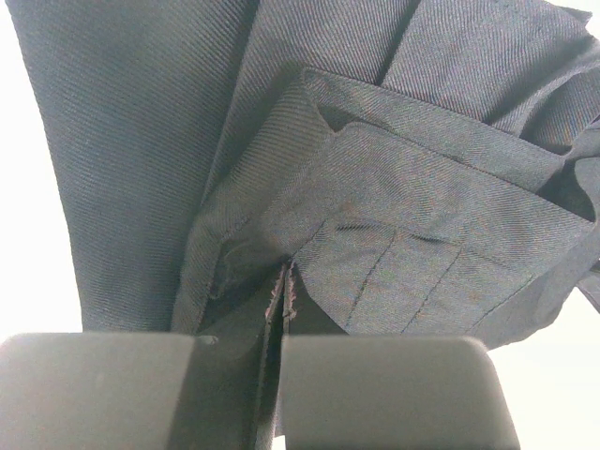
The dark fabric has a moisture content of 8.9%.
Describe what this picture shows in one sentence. A crumpled piece of dark grey ribbed fabric with stitched seams lies on a bright white surface, with two gripper fingers at the bottom of the view.
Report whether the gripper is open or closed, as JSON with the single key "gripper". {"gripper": "closed"}
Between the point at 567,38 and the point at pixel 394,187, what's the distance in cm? 9.6 centimetres
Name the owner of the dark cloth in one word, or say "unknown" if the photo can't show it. Unknown
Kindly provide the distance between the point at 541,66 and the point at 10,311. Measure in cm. 20.9 centimetres
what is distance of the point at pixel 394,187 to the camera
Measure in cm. 13.7 centimetres
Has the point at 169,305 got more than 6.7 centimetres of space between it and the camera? yes
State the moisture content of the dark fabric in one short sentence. The dark fabric's moisture content is 8.9%.
